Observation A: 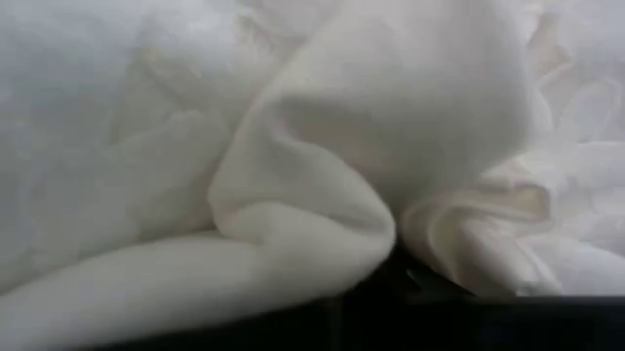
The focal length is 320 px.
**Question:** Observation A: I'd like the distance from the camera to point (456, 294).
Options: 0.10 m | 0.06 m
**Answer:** 0.06 m

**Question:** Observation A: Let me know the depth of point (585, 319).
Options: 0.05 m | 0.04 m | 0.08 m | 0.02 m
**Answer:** 0.04 m

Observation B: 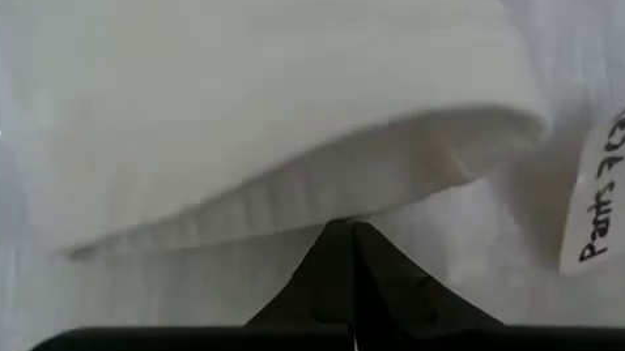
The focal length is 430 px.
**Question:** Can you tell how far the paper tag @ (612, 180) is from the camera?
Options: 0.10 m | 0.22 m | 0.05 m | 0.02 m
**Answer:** 0.10 m

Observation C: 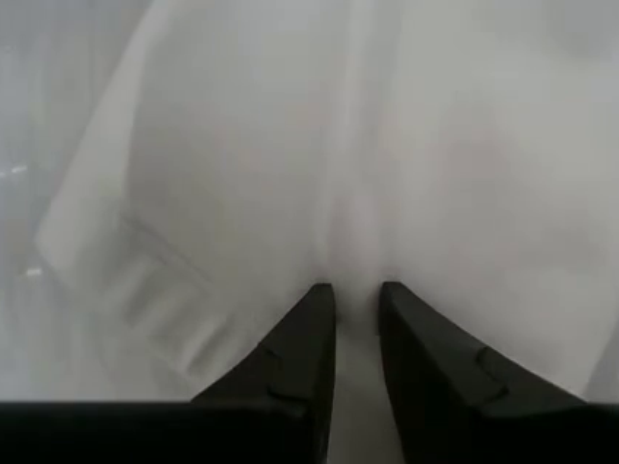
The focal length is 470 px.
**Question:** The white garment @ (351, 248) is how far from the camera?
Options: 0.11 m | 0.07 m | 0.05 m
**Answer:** 0.11 m

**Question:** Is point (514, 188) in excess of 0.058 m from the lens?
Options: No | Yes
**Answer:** Yes

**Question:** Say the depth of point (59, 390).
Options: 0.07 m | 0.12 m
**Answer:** 0.12 m

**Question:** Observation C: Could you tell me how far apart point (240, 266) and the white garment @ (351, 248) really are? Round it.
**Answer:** 0.03 m

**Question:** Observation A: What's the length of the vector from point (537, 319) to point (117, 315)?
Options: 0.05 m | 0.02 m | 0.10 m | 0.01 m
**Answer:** 0.05 m

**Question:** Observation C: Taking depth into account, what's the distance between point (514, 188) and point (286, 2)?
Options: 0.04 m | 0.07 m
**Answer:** 0.07 m

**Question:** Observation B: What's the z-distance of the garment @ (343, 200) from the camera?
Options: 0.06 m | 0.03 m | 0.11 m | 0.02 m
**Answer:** 0.11 m

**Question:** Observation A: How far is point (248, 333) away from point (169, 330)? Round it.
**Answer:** 0.01 m

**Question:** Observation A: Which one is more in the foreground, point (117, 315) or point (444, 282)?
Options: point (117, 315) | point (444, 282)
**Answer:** point (117, 315)

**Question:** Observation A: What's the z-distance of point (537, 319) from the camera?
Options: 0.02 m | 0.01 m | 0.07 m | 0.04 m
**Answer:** 0.04 m

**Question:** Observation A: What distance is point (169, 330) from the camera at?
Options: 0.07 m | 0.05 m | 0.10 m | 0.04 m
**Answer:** 0.04 m

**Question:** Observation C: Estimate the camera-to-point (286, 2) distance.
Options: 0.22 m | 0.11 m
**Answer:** 0.11 m

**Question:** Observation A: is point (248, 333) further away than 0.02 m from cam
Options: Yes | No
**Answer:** Yes

